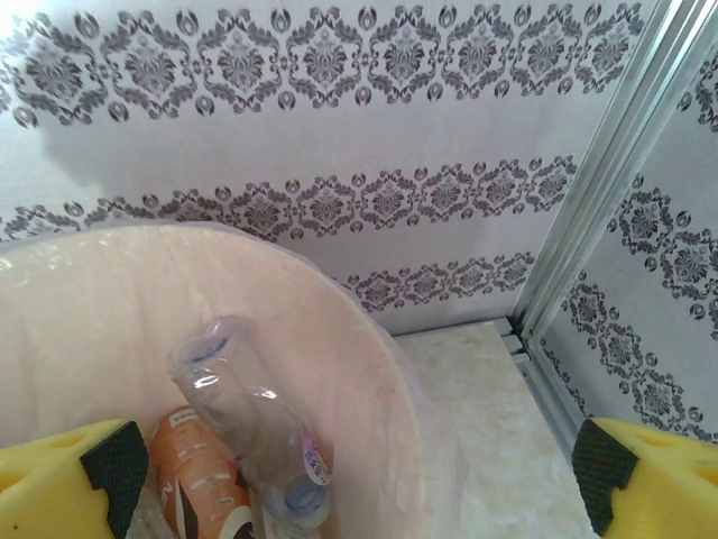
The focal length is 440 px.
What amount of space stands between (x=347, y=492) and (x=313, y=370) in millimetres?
91

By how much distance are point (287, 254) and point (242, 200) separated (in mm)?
177

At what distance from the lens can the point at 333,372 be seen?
0.840 ft

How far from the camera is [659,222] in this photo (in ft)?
1.321

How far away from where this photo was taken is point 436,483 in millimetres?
155

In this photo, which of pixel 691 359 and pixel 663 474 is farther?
pixel 691 359

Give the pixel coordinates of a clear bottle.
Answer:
[241, 404]

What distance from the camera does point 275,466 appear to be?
312 millimetres

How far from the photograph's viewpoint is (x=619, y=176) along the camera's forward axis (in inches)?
16.72

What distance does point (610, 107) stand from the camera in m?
0.401

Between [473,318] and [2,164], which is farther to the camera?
[473,318]

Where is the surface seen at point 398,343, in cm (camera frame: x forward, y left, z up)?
(55.8, -5.0, -8.7)

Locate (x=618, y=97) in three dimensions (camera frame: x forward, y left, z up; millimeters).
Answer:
(392, -233, 159)

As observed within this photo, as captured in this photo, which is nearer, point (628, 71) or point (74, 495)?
point (74, 495)

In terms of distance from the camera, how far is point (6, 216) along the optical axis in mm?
344

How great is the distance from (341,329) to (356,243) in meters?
0.240

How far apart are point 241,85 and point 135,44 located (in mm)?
70

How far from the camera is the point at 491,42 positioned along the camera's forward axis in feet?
1.102
